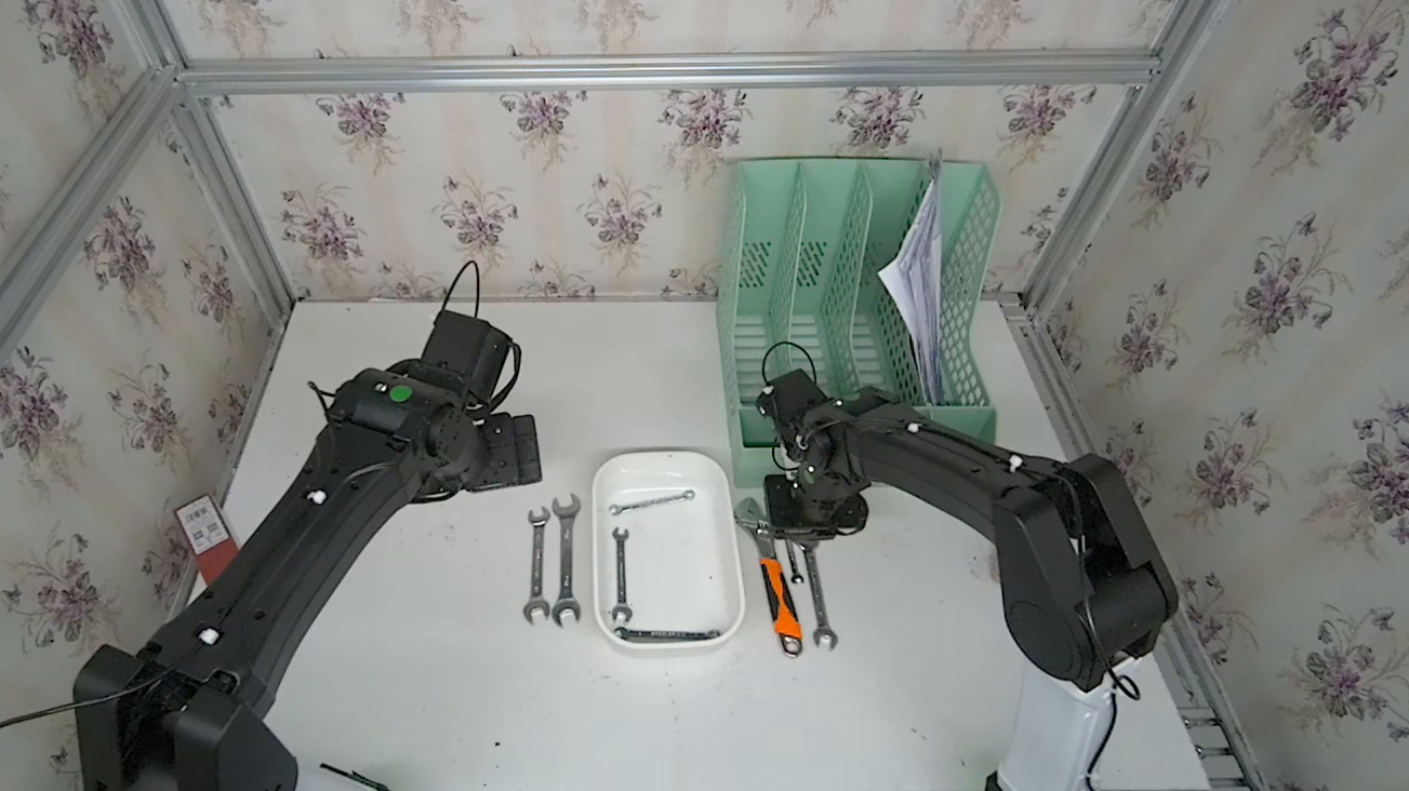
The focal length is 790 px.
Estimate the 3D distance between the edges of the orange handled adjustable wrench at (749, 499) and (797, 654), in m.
0.191
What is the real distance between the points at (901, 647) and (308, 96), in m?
0.985
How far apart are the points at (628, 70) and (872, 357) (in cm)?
53.0
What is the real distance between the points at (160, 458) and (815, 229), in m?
0.891
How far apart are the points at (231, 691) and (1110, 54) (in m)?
1.139
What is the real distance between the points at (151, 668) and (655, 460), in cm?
62.3
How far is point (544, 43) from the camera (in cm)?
97.3
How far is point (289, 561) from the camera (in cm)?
46.2
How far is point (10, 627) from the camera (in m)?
0.742
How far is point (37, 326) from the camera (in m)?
0.711
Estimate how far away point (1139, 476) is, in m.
1.054
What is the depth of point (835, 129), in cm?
106.7
